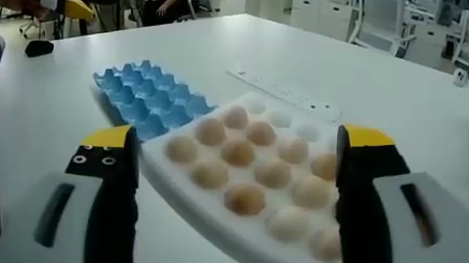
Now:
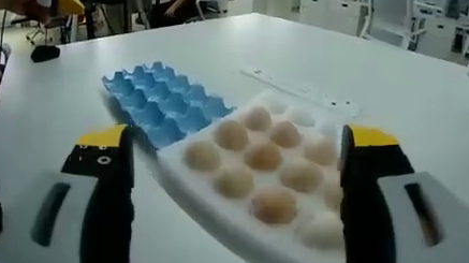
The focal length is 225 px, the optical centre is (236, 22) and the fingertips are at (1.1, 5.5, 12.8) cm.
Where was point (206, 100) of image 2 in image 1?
[190, 98]
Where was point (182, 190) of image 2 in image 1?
[164, 181]
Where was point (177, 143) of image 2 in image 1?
[160, 137]
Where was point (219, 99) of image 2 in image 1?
[202, 97]
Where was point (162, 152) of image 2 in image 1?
[146, 145]
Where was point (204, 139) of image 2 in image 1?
[185, 135]
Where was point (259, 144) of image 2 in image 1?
[235, 141]
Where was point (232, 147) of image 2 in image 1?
[210, 143]
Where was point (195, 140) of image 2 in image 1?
[177, 135]
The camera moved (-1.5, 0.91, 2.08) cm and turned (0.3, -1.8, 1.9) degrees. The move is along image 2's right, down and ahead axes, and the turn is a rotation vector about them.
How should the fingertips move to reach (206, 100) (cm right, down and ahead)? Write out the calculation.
In image 1: (190, 98)
Lens distortion: small
With the camera's turn undone = (190, 98) rotated by (-0.3, 1.8, -1.9) degrees = (200, 100)
Shift in x = 200 - 206 = -6 px, too small to triangulate
Estimated depth: about 36.3 cm
Right of the camera: about -5.1 cm
Down from the camera: about 13.3 cm
Offset = (right, down, depth) - fingertips = (-5.1, 13.3, 36.3) - (1.1, 5.5, 12.8) = (-6.2, 7.8, 23.5) cm
Would closing now pinch that exact spot? no
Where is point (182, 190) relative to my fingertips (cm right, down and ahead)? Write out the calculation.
In image 1: (164, 181)
Lens distortion: too large to triangulate
Estimated depth: about 18.8 cm
Right of the camera: about -5.8 cm
Down from the camera: about 18.2 cm
Offset = (right, down, depth) - fingertips = (-5.8, 18.2, 18.8) - (1.1, 5.5, 12.8) = (-6.9, 12.7, 6.0) cm
Would closing now pinch that exact spot? no
